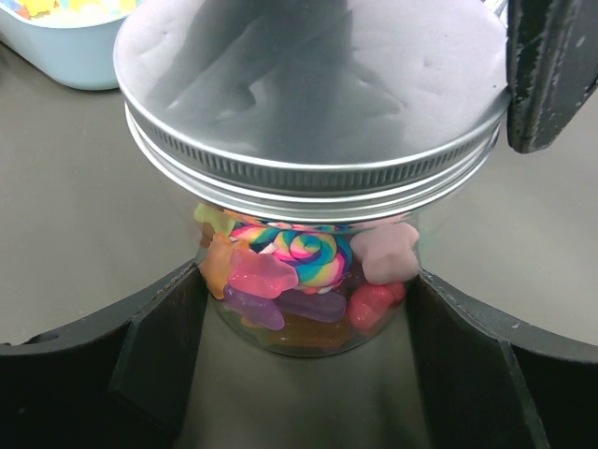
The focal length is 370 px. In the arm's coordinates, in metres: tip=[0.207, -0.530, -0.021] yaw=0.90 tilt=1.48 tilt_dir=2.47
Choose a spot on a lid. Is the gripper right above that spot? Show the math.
Lid: pixel (322, 111)
Going straight down, the gripper lands at: (306, 272)
Gap right in the picture: about 0.003 m
Gap up in the picture: about -0.008 m, after correcting for the viewing angle (in raw pixels, the point is above the landing spot)
Picture right, in the arm's axes = (cos(yaw), sin(yaw)) = (cos(0.90), sin(0.90)) = (0.622, 0.783)
Picture up, in the arm's axes = (-sin(yaw), cos(yaw)) = (-0.783, 0.622)
Move = gap right * picture right + gap up * picture up = 0.003 * (0.622, 0.783) + (-0.008) * (-0.783, 0.622) = (0.008, -0.003) m
Target = tip + move = (0.207, -0.530) + (0.008, -0.003) = (0.215, -0.533) m
Length of the move = sqrt(0.008^2 + (-0.003)^2) = 0.009 m
Lined up (within 0.02 m)? 0.009 < 0.02, so yes
